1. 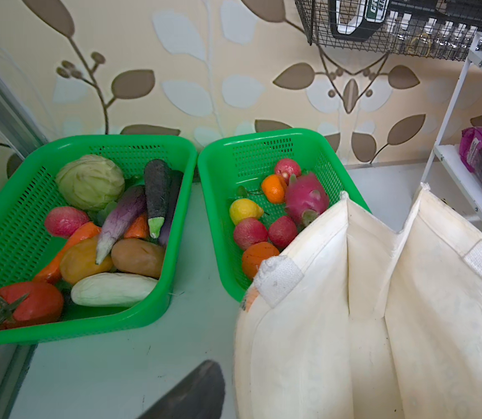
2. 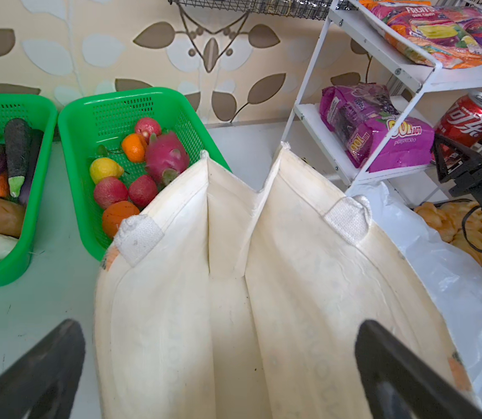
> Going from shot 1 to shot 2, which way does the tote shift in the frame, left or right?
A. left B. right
A
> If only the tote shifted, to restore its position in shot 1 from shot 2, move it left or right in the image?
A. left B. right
B
